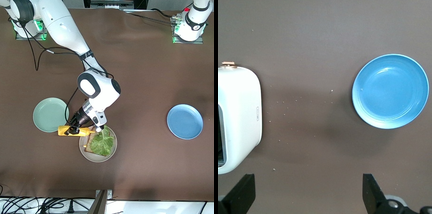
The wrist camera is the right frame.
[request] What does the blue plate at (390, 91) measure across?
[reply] 199 mm
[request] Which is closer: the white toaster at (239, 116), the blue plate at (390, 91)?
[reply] the white toaster
